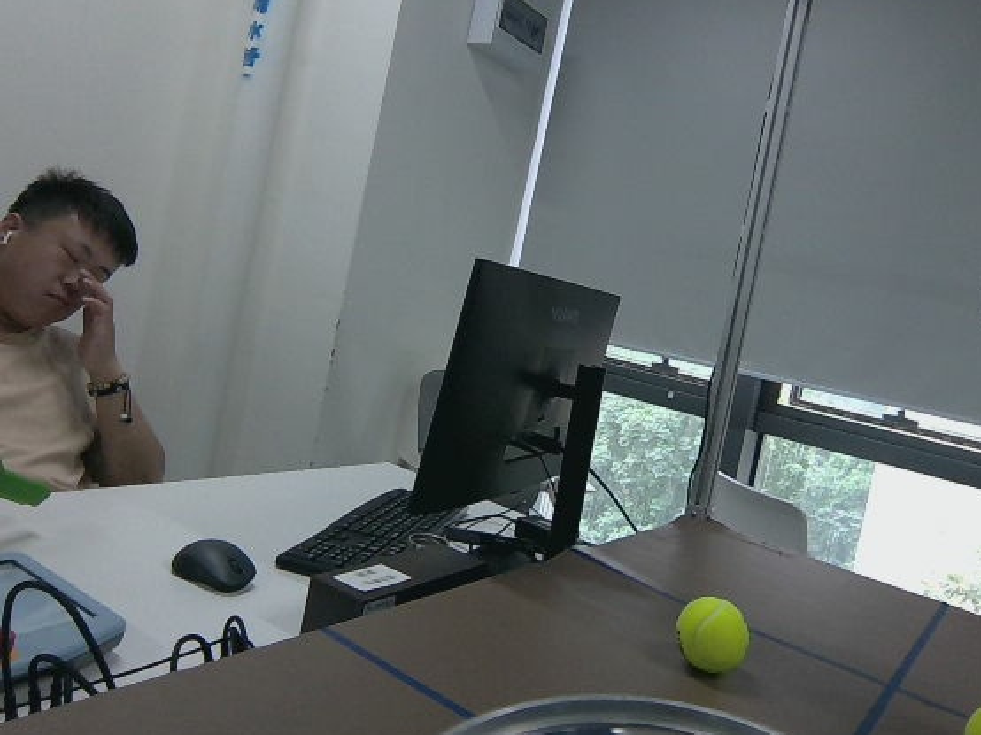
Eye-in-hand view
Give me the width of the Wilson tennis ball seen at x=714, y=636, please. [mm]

Just about 65 mm.

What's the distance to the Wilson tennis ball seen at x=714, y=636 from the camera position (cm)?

Depth: 75.7 cm.

